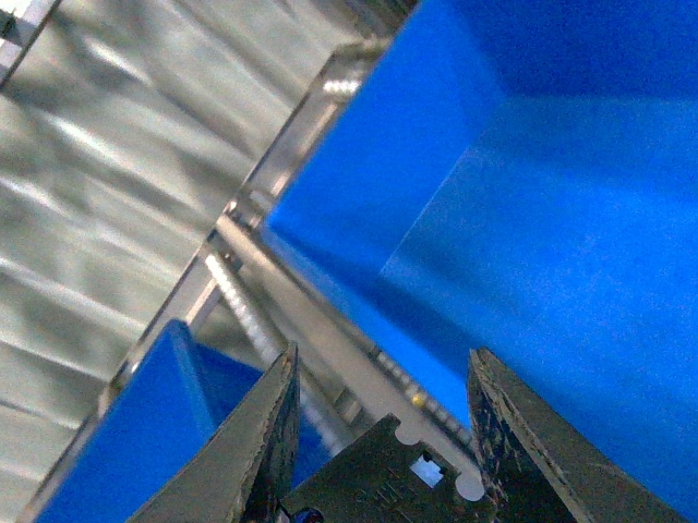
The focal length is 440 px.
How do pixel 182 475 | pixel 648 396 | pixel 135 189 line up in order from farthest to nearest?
pixel 135 189
pixel 648 396
pixel 182 475

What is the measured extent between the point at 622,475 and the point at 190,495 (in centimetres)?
6.3

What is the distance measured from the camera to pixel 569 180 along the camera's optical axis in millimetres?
409

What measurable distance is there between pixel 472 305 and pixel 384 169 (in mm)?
183

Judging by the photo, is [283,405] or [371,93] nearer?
[283,405]

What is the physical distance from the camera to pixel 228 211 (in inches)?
38.16

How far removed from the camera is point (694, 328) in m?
0.287

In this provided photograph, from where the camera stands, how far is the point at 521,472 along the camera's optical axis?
0.242 feet

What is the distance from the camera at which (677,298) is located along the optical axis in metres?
0.304

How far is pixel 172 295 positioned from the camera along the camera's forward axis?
0.970m

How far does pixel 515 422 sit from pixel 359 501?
0.111 feet

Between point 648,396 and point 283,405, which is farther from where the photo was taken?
point 648,396

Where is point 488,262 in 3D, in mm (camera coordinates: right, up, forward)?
(140, 4, 436)

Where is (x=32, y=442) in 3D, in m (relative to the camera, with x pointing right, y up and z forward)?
(-0.747, -0.417, 1.013)

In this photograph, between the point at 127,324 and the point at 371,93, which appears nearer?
the point at 371,93

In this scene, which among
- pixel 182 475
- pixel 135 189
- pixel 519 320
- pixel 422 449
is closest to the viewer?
pixel 182 475

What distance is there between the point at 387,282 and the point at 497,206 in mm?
150

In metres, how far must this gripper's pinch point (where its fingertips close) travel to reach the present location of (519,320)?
0.318

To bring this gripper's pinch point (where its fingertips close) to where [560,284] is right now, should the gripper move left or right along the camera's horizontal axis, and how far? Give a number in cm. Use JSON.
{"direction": "right", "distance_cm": 17.4}

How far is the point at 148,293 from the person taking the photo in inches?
39.81

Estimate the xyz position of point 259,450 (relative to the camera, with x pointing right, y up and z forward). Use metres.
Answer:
(-0.014, -0.029, 0.068)

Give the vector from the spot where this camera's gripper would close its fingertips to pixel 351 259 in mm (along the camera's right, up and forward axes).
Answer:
(-5, 30, 410)

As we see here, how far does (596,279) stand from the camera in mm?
352

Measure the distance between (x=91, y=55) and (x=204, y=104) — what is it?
0.702ft

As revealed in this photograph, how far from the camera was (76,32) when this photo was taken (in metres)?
0.767

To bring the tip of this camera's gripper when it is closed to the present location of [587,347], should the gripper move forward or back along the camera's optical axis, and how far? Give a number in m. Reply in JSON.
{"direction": "forward", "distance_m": 0.231}

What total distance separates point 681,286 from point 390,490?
12.51 inches
